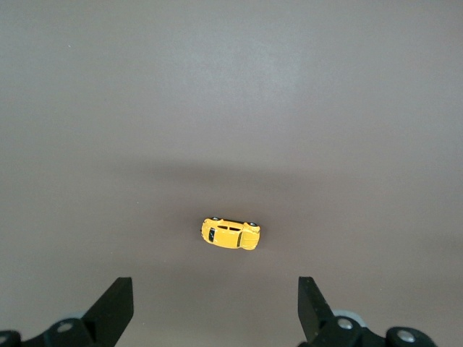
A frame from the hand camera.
the car observed depth: 0.487 metres.
the car side-to-side offset: 0.004 metres right.
